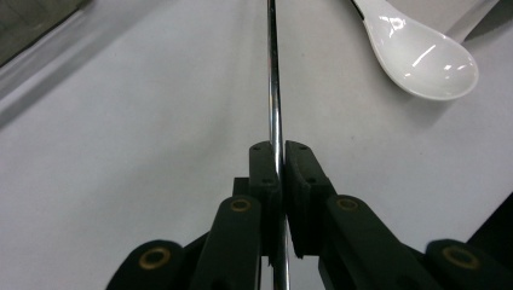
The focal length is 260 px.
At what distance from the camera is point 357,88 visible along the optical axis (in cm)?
15.6

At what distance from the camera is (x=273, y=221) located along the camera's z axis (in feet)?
0.257

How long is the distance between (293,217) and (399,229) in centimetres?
10.0

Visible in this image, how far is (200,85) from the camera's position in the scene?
0.491 ft

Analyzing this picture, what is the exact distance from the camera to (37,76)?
0.469 ft

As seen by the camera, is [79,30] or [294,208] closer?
[294,208]

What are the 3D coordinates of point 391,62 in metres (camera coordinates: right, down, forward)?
(0.081, -0.050, 0.158)

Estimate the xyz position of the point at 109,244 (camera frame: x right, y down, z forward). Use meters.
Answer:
(-0.077, 0.052, 0.137)

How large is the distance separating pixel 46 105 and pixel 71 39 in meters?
0.040

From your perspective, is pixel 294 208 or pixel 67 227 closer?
pixel 294 208

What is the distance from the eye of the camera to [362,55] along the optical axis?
0.159 metres

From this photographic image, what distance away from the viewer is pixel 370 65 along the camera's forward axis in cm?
15.9

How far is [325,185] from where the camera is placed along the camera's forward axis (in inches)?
3.00

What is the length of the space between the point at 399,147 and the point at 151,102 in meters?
0.145

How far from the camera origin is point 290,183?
0.089 m

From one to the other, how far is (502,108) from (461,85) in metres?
0.032

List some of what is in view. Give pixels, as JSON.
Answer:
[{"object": "chopstick", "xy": [274, 91]}]

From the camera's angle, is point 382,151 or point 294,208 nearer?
point 294,208
